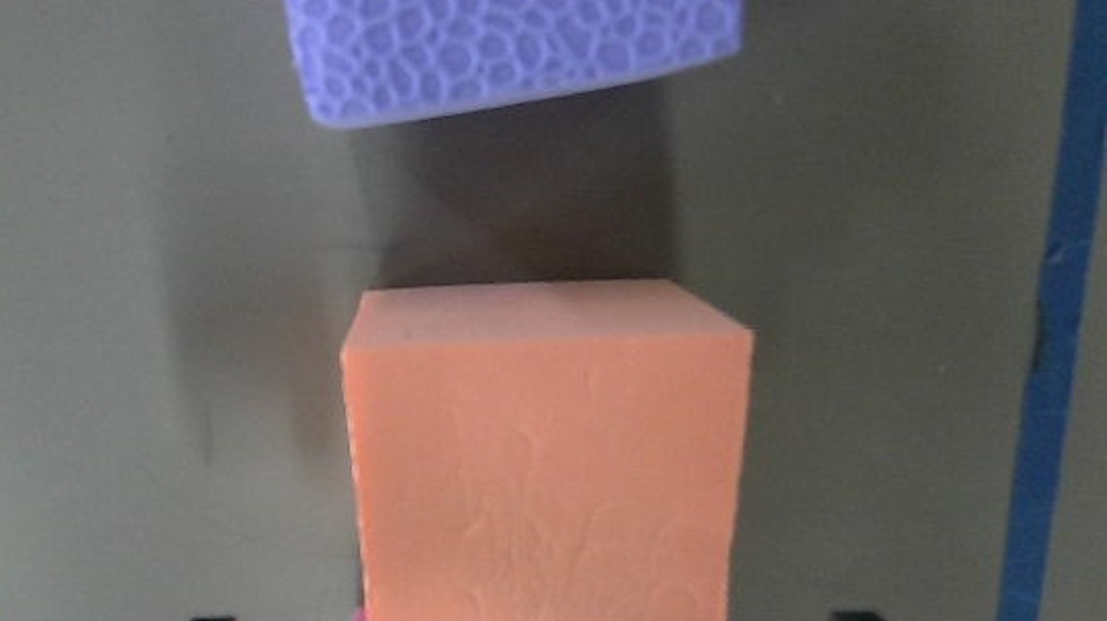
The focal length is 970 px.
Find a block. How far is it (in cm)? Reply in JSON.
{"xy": [429, 7], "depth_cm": 12.6}
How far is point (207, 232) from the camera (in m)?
0.195
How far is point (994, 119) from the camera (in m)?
0.190
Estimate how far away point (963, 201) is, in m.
0.195
